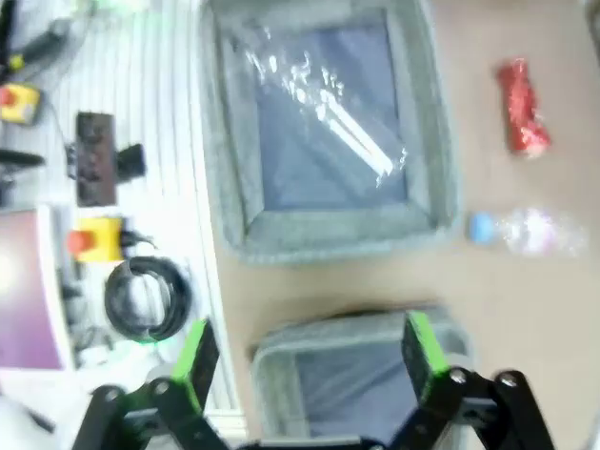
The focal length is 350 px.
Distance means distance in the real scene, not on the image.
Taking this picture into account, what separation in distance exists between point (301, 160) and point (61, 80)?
1.845ft

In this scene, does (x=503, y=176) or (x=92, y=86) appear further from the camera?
(x=92, y=86)

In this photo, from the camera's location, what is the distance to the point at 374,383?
0.387m

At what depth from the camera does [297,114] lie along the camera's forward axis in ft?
1.232

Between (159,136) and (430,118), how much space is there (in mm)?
434

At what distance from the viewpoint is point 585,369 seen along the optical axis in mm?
365

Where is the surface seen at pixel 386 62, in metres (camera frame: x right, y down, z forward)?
(0.099, -0.188, 0.362)

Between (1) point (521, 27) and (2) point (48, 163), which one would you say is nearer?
(1) point (521, 27)

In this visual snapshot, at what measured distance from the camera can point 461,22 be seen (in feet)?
1.177

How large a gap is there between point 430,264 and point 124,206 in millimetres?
496

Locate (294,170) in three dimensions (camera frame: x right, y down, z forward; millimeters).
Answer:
(-6, -60, 378)

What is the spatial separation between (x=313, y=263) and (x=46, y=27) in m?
0.746

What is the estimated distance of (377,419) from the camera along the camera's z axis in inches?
15.31

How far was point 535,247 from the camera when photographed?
0.327m

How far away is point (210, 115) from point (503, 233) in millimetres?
356

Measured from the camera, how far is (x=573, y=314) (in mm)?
365

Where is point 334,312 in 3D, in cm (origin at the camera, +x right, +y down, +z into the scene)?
(4.0, 10.1, 39.1)

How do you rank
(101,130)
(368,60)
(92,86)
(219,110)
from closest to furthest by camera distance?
(219,110)
(368,60)
(101,130)
(92,86)

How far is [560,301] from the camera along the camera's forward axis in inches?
14.44

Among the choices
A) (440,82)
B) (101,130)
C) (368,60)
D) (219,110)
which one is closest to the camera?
(440,82)

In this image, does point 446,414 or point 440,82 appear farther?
point 440,82

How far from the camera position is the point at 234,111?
1.221 feet

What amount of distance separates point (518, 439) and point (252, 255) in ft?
0.906
